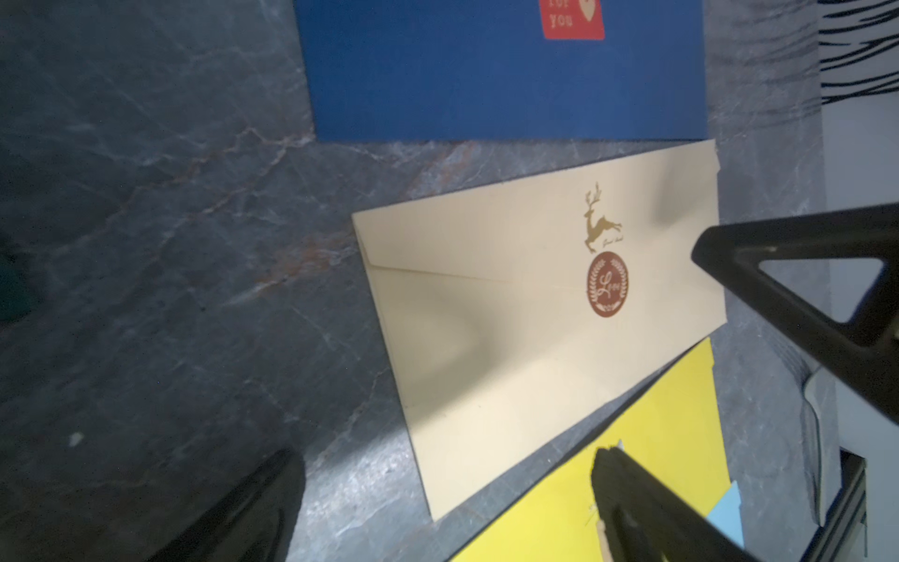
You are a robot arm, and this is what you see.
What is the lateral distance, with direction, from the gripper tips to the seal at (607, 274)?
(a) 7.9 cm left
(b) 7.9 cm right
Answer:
(b) 7.9 cm right
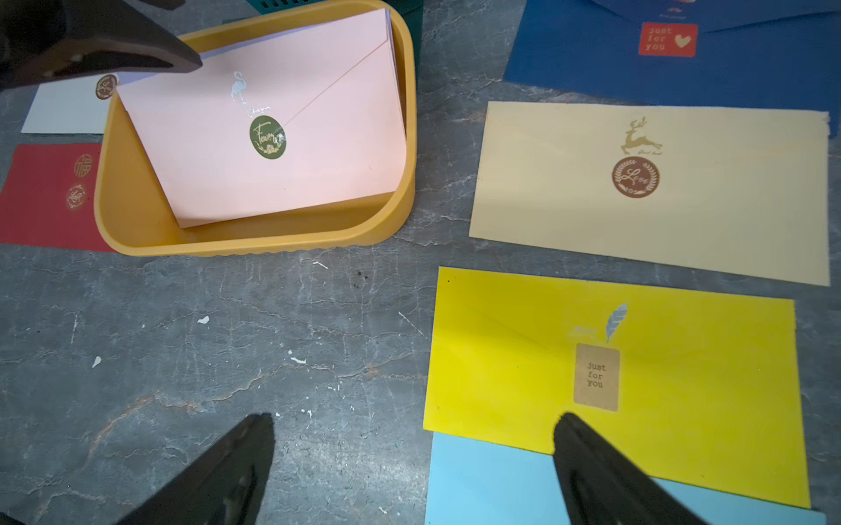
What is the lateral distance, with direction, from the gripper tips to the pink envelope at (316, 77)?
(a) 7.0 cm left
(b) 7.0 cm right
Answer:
(a) 7.0 cm left
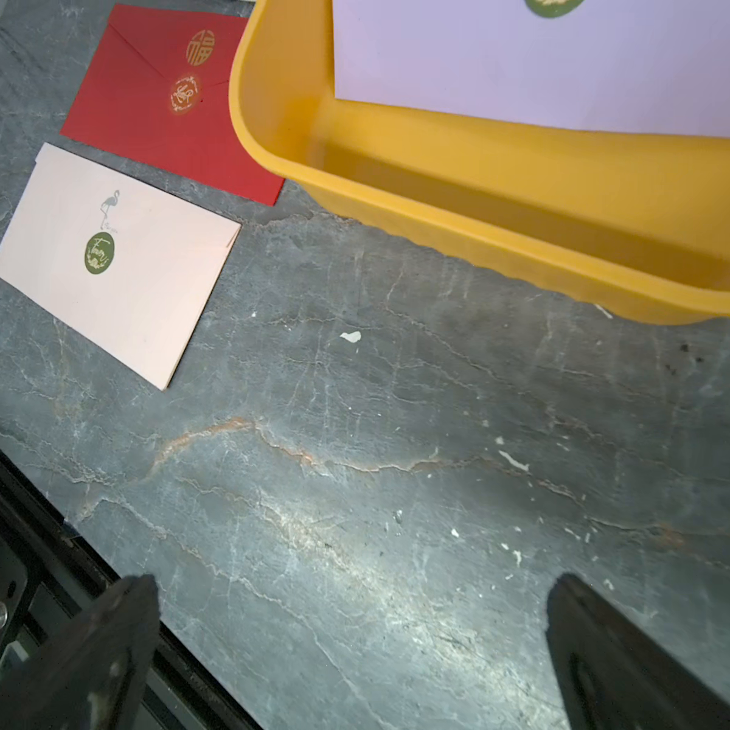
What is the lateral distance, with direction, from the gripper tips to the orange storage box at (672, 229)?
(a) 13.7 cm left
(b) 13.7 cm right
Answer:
(b) 13.7 cm right
